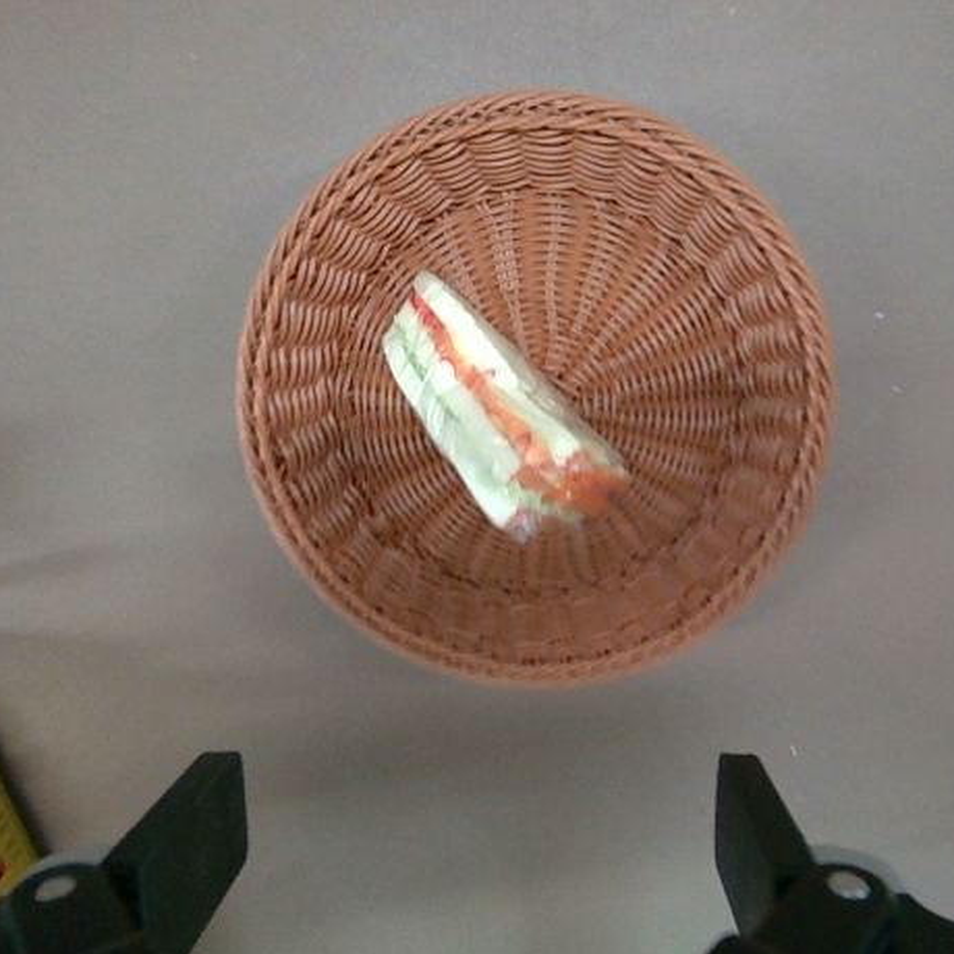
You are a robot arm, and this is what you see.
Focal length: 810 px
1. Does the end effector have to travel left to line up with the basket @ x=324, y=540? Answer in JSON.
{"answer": true}
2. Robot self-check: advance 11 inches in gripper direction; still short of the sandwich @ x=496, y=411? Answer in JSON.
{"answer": false}
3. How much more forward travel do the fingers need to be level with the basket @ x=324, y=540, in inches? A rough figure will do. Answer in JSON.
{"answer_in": 10}
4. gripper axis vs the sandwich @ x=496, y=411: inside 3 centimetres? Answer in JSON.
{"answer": false}
